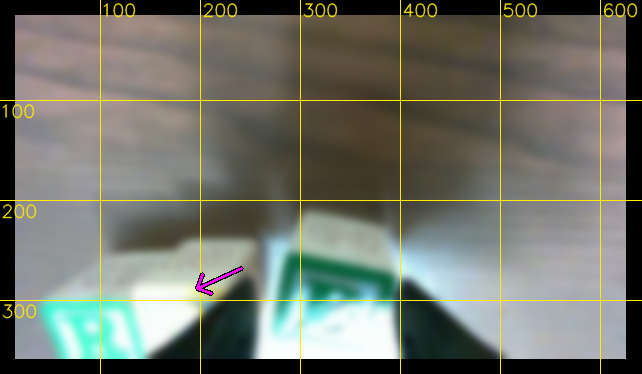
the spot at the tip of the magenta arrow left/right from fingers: 3 cm to the left
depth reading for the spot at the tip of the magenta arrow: 9 cm
